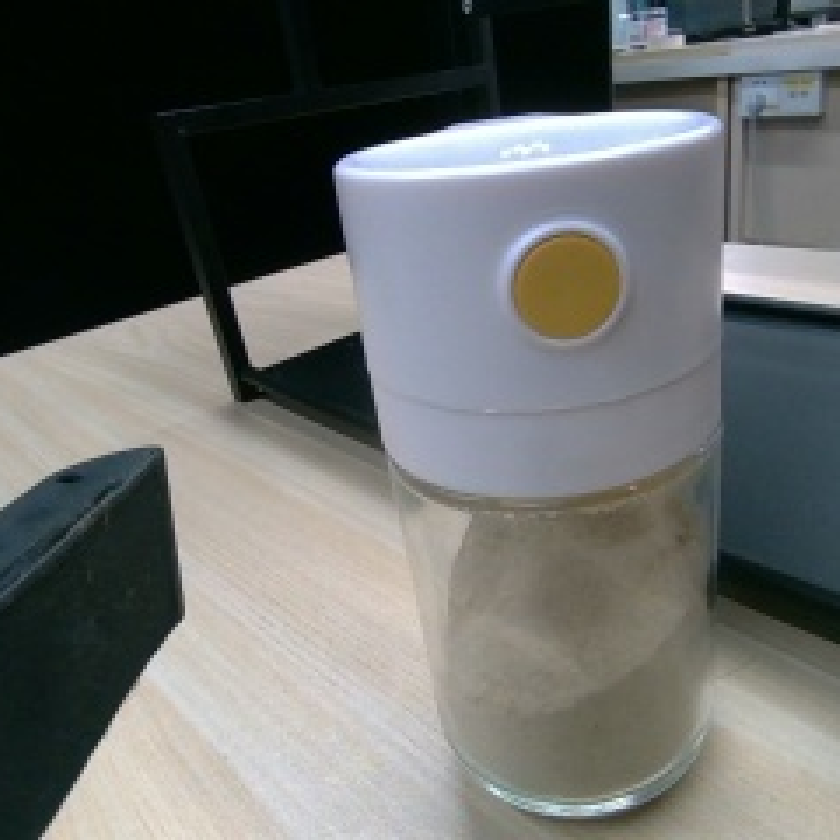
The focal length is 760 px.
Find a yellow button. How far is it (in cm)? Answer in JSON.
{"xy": [568, 278], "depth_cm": 10.9}
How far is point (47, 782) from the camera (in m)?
0.066
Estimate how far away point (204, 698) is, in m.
0.218
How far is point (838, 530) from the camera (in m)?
0.244
